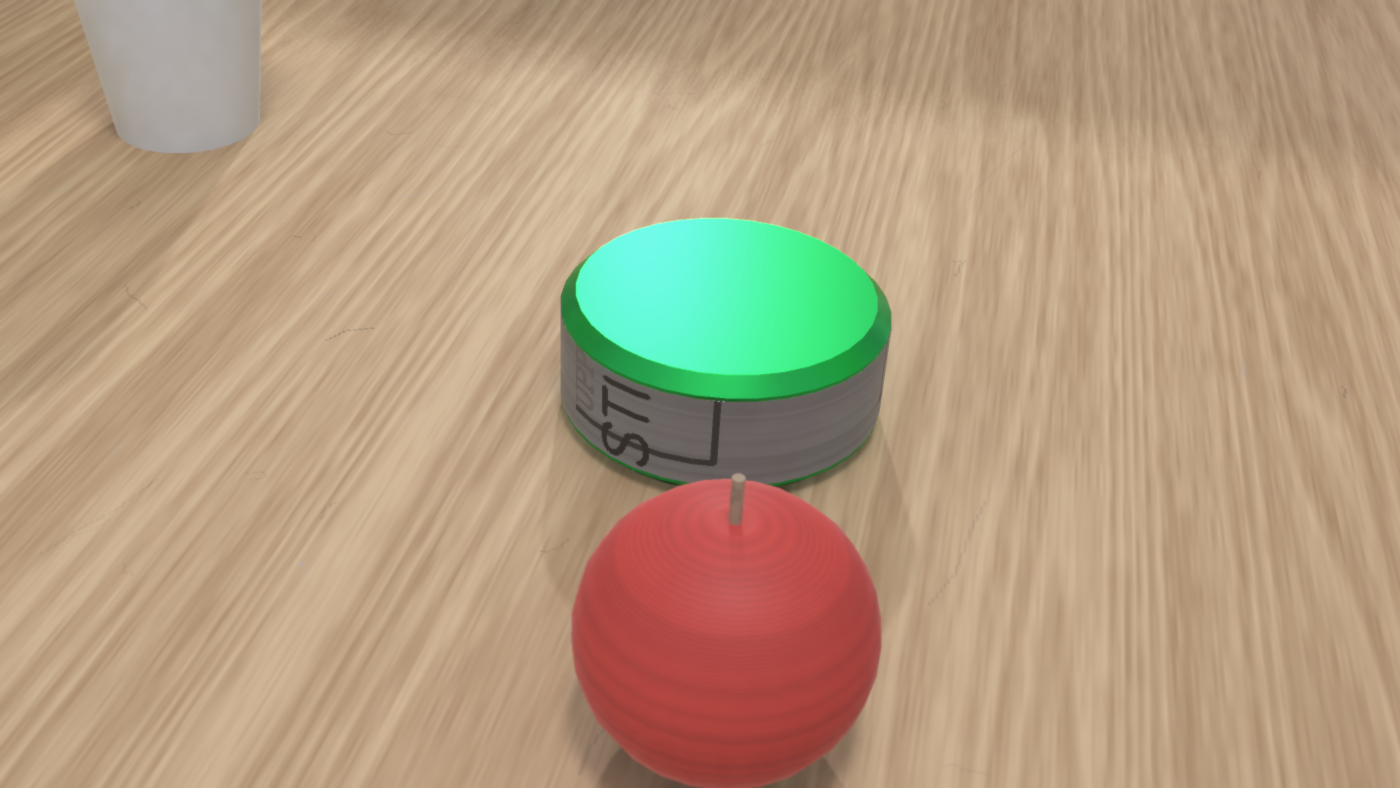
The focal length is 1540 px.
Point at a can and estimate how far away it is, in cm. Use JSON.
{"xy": [723, 352], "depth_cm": 36.9}
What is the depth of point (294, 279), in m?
0.454
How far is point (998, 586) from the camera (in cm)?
35.7
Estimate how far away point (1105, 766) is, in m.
0.313
